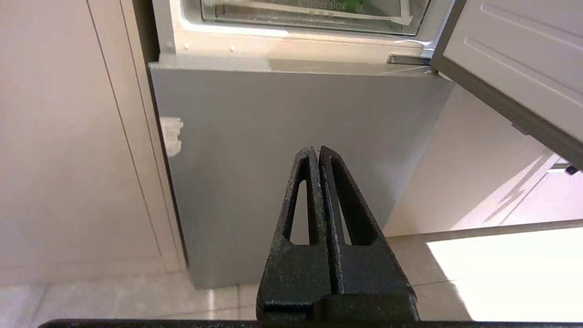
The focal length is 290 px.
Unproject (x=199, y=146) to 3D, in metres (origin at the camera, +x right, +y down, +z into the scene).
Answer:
(-0.191, -0.037, 0.609)

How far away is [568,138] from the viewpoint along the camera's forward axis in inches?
14.88

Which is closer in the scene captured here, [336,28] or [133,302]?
[336,28]

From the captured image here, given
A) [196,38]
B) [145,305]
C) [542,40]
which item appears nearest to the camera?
[542,40]

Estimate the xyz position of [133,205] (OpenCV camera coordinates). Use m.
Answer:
(-0.427, 0.110, 0.792)

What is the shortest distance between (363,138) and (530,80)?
0.333 m

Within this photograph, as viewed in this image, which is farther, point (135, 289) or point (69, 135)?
point (135, 289)

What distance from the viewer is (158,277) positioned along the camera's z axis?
3.440 feet

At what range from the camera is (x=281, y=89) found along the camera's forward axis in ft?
1.838

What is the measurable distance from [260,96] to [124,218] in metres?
0.556

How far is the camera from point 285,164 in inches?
27.18

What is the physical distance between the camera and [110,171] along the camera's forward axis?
0.702 metres

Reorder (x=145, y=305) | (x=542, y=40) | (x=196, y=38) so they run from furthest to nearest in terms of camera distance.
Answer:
(x=145, y=305) > (x=196, y=38) > (x=542, y=40)

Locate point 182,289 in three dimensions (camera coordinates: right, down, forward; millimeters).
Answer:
(-383, 439, 1029)

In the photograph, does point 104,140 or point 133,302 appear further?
point 133,302

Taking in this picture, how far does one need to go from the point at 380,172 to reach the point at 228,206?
409 millimetres

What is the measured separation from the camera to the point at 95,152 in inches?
25.93

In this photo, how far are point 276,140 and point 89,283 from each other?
887 mm

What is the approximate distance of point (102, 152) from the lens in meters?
0.662

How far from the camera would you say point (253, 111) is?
58.0 centimetres

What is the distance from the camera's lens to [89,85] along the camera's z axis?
55.7 cm

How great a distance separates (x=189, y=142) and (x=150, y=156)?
0.169 metres

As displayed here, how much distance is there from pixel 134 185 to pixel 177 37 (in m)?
0.410
